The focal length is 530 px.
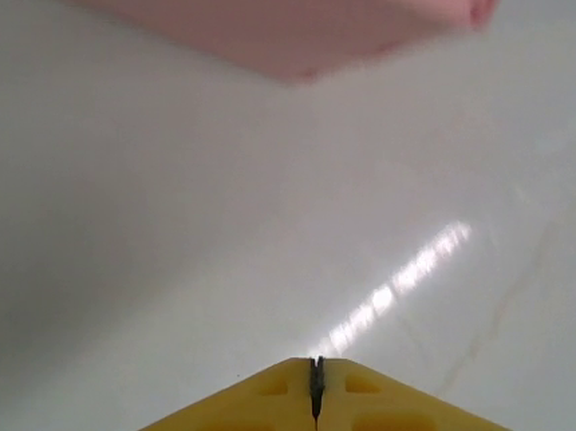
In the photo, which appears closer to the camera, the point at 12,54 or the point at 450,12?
the point at 450,12

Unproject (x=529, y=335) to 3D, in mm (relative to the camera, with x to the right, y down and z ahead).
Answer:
(93, 46, 200)

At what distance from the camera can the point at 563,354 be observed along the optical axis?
0.674 feet

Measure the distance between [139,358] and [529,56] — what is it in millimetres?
178

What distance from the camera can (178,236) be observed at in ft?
0.518

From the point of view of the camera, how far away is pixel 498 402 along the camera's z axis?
0.641 ft

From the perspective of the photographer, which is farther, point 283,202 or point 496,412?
point 496,412

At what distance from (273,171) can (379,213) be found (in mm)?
40

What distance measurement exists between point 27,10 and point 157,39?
0.115ft

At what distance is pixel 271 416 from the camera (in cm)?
7.2

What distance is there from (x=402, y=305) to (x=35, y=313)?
114mm

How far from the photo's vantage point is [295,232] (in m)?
0.169

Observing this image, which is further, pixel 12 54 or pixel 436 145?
pixel 436 145

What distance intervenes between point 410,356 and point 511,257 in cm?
5.5

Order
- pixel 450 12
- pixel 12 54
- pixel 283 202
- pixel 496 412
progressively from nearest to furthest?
pixel 450 12 < pixel 12 54 < pixel 283 202 < pixel 496 412

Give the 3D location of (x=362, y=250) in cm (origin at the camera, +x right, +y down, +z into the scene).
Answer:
(2.5, 1.2, 17.7)

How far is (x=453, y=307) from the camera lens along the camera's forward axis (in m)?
0.189

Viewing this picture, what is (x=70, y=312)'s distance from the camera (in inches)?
5.86

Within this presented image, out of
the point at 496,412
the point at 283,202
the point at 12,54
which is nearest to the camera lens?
the point at 12,54

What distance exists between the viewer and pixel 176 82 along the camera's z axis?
157mm

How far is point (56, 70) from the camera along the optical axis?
14.7cm

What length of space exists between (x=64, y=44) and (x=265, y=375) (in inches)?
4.46

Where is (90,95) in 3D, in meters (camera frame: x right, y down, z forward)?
(-0.056, -0.034, 0.150)
